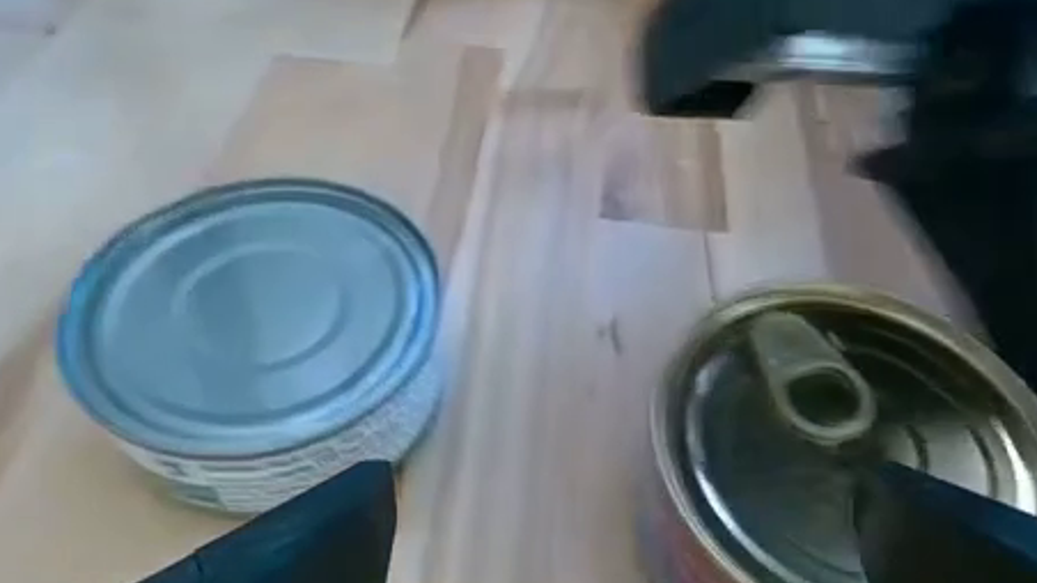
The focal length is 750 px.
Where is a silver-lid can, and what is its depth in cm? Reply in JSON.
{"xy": [251, 340], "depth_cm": 16.8}
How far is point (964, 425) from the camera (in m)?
0.155
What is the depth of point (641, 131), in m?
0.280
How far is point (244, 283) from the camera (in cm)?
17.7
